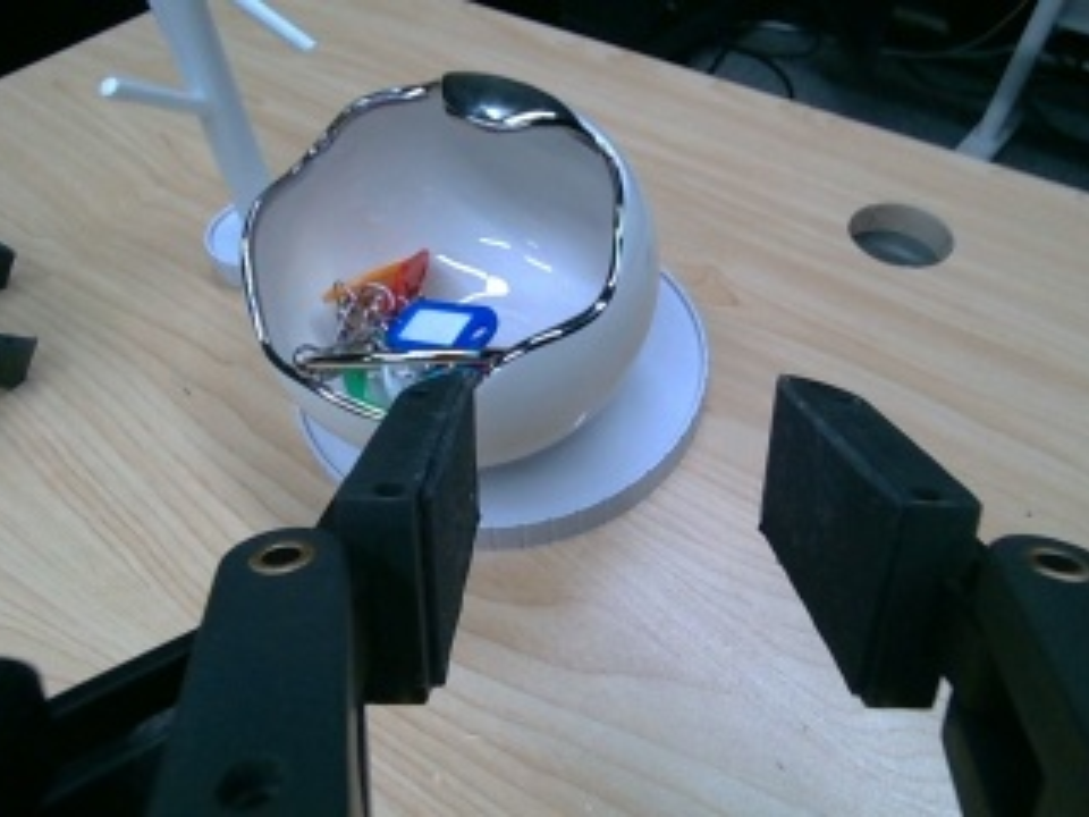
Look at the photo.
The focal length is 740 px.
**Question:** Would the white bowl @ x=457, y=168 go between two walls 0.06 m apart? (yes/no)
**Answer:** no

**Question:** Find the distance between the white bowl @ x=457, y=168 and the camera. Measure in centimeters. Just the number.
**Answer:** 27.8

